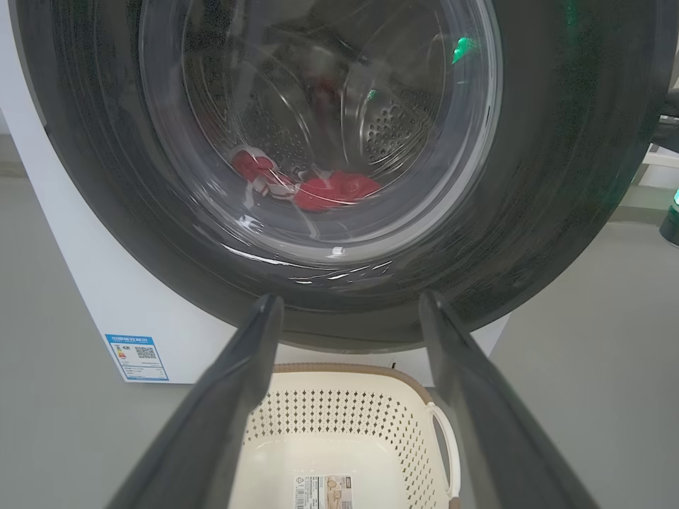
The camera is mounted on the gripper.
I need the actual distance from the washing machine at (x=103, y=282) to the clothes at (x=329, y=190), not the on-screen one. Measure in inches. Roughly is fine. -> about 12 inches
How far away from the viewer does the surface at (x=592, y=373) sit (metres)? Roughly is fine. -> about 0.65 metres
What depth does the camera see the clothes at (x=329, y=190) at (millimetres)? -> about 450 millimetres
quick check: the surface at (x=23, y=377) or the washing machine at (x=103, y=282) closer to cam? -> the washing machine at (x=103, y=282)
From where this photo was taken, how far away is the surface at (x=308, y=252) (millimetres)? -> about 405 millimetres
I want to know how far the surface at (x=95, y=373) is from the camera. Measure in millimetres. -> about 613 millimetres
